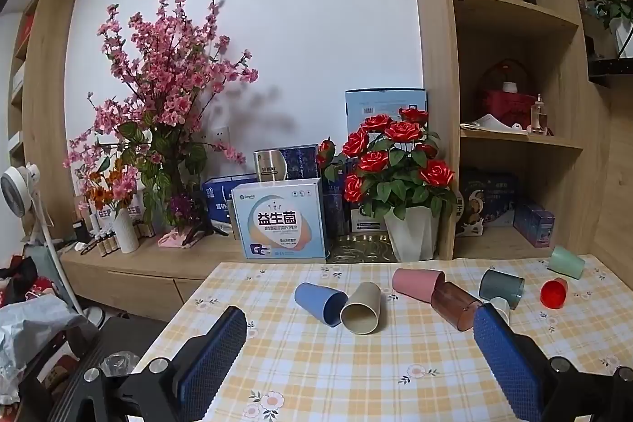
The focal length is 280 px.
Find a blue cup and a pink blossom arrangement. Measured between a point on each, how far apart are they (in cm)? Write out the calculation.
Blue cup: pixel (322, 302), depth ≈ 52.0 cm
Pink blossom arrangement: pixel (181, 69), depth ≈ 70.7 cm
Offset across the image ≈ 87.0 cm
Depth offset = 70.7 - 52.0 = 18.7 cm
Distance = sqrt(offset across the image^2 + depth offset^2) = sqrt(87.0^2 + 18.7^2) = 89.0 cm
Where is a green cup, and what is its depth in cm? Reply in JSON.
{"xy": [562, 261], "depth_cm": 61.7}
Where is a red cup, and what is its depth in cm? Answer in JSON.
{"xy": [554, 290], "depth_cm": 52.4}
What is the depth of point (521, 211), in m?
0.929
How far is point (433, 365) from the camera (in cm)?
43.0
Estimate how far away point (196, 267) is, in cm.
85.1
